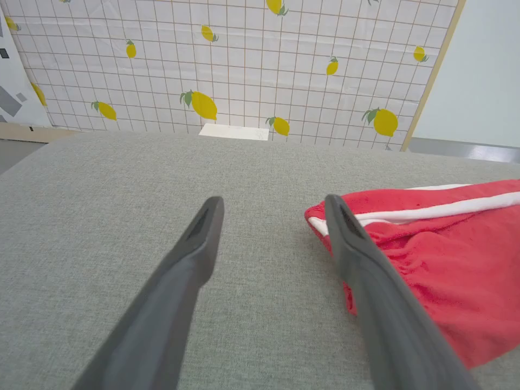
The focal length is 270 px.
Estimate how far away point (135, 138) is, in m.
0.386
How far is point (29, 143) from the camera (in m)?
1.020
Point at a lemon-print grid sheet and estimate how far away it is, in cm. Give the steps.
Location: (243, 65)
Endpoints: (27, 75), (436, 75)
Apparent size = 436 - 27 = 409 px
Physical size ≈ 126.9 cm
Distance = focal length * physical size / apparent size = 270 * 126.9 / 409 = 83.8 cm
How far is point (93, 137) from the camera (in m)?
0.402
